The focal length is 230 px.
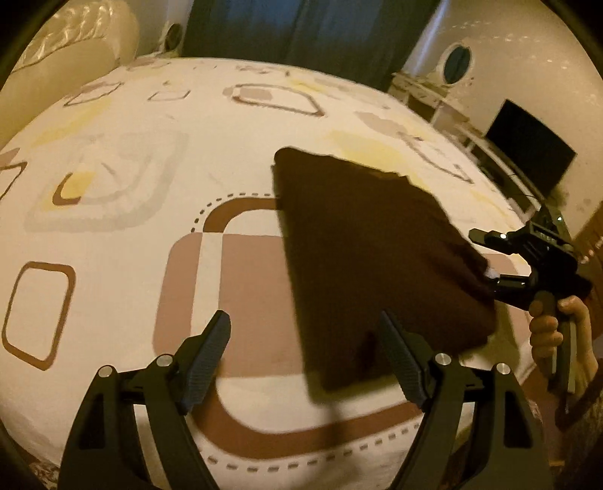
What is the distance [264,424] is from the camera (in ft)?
0.36

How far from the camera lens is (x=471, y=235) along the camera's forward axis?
0.19 m

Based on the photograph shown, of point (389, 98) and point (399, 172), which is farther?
point (389, 98)

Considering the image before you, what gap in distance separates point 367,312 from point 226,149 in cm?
26.8

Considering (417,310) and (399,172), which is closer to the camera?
(417,310)

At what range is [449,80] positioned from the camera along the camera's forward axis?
175.9cm

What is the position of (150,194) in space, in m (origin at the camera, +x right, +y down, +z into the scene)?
(-0.160, -0.062, 0.198)

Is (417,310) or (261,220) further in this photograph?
(261,220)

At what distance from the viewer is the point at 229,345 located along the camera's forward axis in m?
0.14

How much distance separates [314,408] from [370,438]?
0.158ft

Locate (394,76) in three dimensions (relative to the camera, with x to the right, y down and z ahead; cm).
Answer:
(118.1, -228.9, 215.7)

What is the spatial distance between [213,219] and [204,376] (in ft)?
0.50

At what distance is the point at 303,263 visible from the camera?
17.6 centimetres

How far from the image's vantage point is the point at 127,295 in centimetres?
13.3

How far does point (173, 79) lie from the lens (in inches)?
20.40

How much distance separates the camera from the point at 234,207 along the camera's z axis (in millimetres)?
214

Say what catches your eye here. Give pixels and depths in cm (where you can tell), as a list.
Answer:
- padded cream headboard (63,63)
- dark brown folded garment (369,256): 18.2 cm
- oval mirror (456,63)
- black screen (528,147)
- patterned bedspread (150,158): 23.4 cm
- dark curtain (301,26)

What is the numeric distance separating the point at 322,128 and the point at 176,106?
315 millimetres
